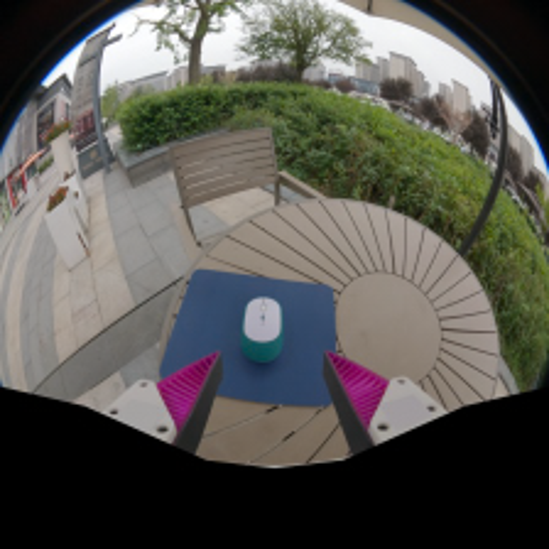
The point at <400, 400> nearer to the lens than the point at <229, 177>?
yes
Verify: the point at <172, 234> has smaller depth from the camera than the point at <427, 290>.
no
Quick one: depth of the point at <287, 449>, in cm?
20.7
